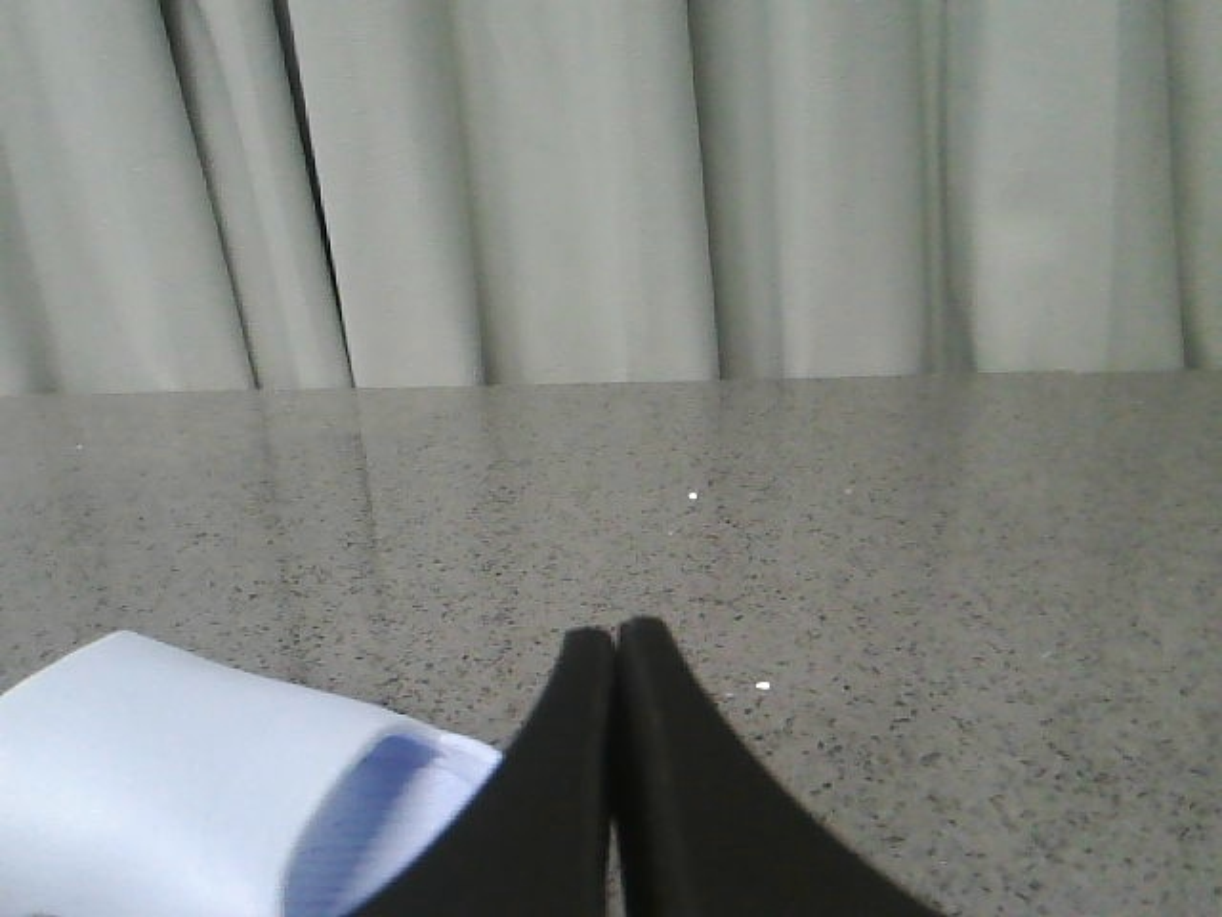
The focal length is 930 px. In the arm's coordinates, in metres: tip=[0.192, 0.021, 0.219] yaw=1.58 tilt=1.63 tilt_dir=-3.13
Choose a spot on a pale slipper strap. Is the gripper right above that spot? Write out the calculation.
Pale slipper strap: at (212, 791)
Spot straight below the gripper: below the picture
Gap right in the picture ≈ -0.090 m
Gap up in the picture ≈ 0.066 m
Picture right, in the arm's axes = (cos(yaw), sin(yaw)) = (cos(1.58), sin(1.58)) = (-0.009, 1.000)
Picture up, in the arm's axes = (-sin(yaw), cos(yaw)) = (-1.000, -0.009)
Move = gap right × picture right + gap up × picture up = -0.090 × (-0.009, 1.000) + 0.066 × (-1.000, -0.009) = (-0.065, -0.091) m
New position = tip + move = (0.192, 0.021) + (-0.065, -0.091) = (0.127, -0.070) m
Distance to move = √((-0.065)² + (-0.091)²) = 0.112 m
Lined up (within 0.02 m)? 0.112 ≥ 0.02, so no
